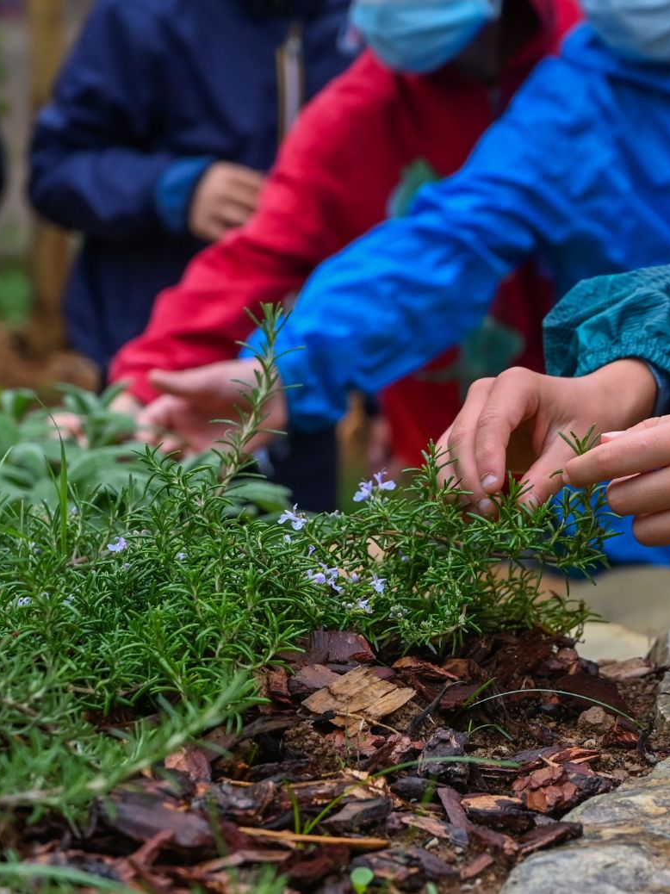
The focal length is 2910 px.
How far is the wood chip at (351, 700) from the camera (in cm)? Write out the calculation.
Opposite edges: (301, 703), (415, 692)
True size ≈ 5.2 cm
Apparent size = √((415 − 301)² + (703 − 692)²) = 115 px
Depth = focal length × true size ÷ apparent size = 2910 × 5.2 ÷ 115 = 131.6 cm
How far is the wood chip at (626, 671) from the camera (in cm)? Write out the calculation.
Opposite edges: (599, 674), (652, 665)
True size ≈ 2.7 cm
Apparent size = √((652 − 599)² + (674 − 665)²) = 54 px
Depth = focal length × true size ÷ apparent size = 2910 × 2.7 ÷ 54 = 145.5 cm
